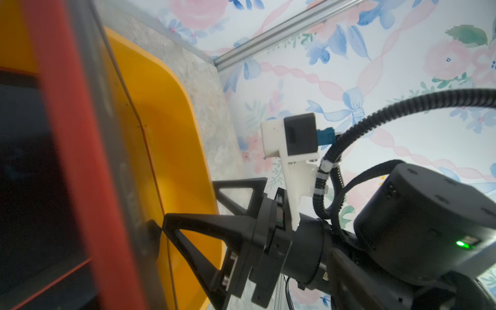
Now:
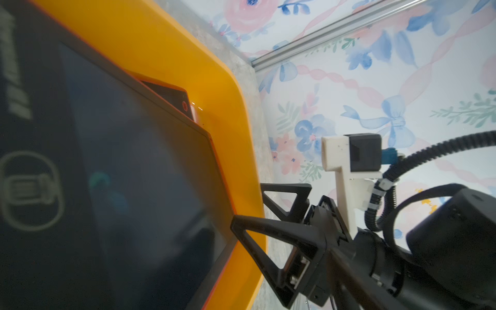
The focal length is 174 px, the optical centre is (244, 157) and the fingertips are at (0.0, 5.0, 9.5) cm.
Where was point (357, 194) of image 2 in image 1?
[300, 179]
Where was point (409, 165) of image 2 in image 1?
[345, 143]
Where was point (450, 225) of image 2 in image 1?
[387, 204]
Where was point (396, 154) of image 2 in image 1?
[333, 133]
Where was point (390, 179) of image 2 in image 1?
[330, 161]
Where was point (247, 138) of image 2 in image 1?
[194, 131]
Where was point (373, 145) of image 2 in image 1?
[308, 125]
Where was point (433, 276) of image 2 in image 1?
[376, 260]
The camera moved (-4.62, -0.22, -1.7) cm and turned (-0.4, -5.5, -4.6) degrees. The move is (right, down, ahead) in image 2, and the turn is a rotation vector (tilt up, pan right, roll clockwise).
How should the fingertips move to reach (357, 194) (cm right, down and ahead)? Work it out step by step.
Match in image 1: (300, 179)
Lens distortion: small
Corrected for the turn = (300, 179) rotated by (0.4, 5.5, 4.6) degrees = (317, 184)
Disparity in x = 317 - 357 = -40 px
Pixels from centre = 317 - 244 = 73 px
Depth = (focal length × move right - pixels from centre × move ahead) / disparity = (174 × (-4.62) - 73 × (-1.7)) / (-40) = (-803.88 - (-124.1)) / (-40) = -679.78 / (-40) = 17.0 cm
Right of the camera ≈ 11.0 cm
Down from the camera ≈ 3.3 cm
Offset = (right, down, depth) - fingertips = (11.0, 3.3, 17.0) - (0.0, 5.0, 9.5) = (11.0, -1.7, 7.5) cm
If I closed now, would that point be between the fingertips? no
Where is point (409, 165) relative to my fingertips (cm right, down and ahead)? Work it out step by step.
Match in image 1: (345, 143)
Lens distortion: small
Corrected for the turn = (345, 143) rotated by (0.4, 5.5, 4.6) degrees = (370, 150)
Disparity in x = 370 - 409 = -39 px
Pixels from centre = 370 - 244 = 126 px
Depth = (focal length × move right - pixels from centre × move ahead) / disparity = (174 × (-4.62) - 126 × (-1.7)) / (-39) = (-803.88 - (-214.2)) / (-39) = -589.68 / (-39) = 15.1 cm
Right of the camera = (x - centre x) × depth / focal length = (409 - 244) × 15.1 / 174 = 14.3 cm
Down from the camera = (y - centre y) × depth / focal length = (165 - 157) × 15.1 / 174 = 0.7 cm
Offset = (right, down, depth) - fingertips = (14.3, 0.7, 15.1) - (0.0, 5.0, 9.5) = (14.3, -4.3, 5.6) cm
If I closed now, would that point be between the fingertips? no
